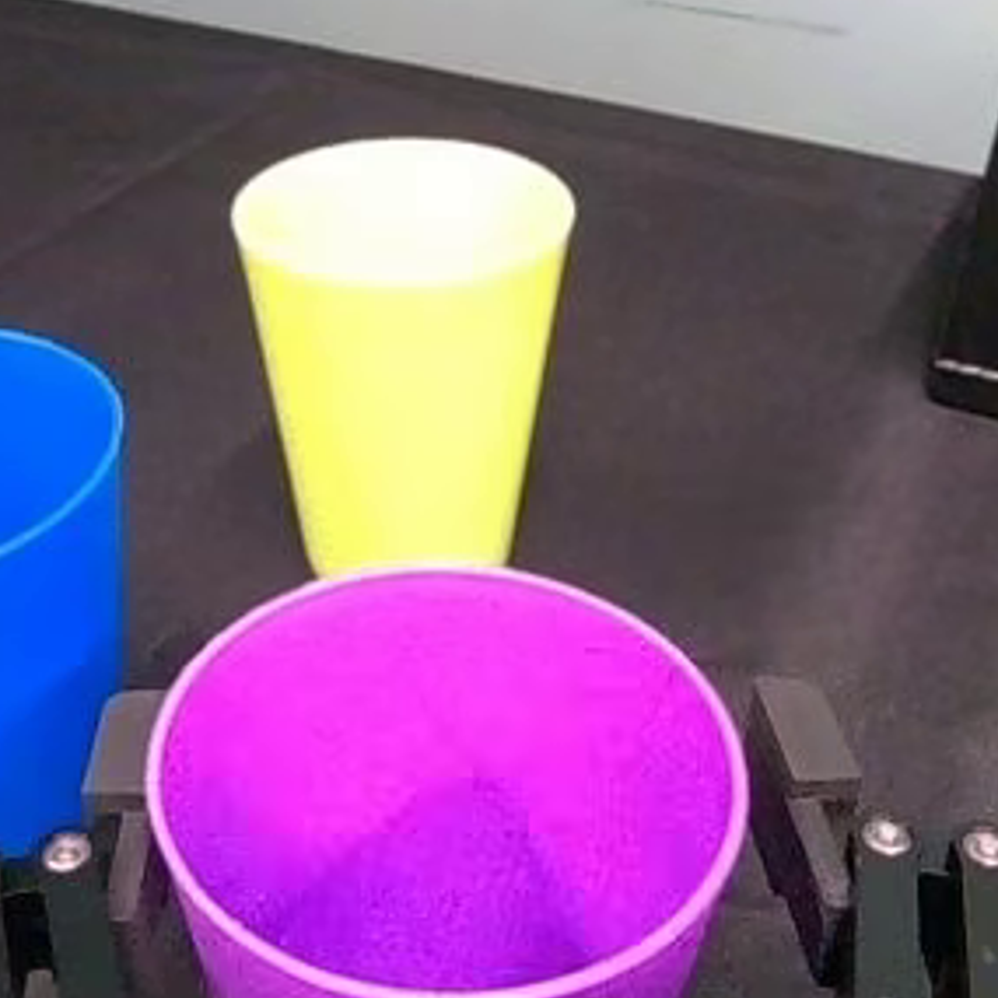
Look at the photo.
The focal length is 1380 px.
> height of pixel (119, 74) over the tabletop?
Around 0.000 m
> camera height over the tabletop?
Around 0.195 m
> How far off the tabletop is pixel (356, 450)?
Around 0.044 m
